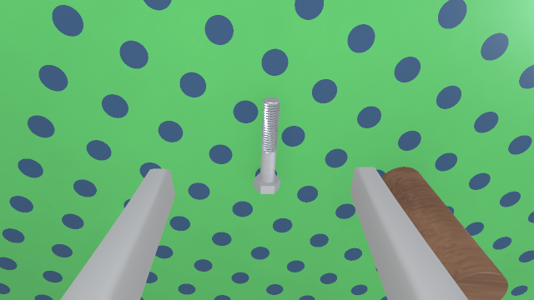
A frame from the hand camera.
Query: which way to nudge the arm for the spot at (425,77), left or right
Tell me briefly.
Result: right
Query: which way to nudge the arm for the cylinder near (446,236), left or right
Tell me briefly.
Result: right
Query: which way to nudge the arm for the spot at (415,6), left or right
Tell me briefly.
Result: right
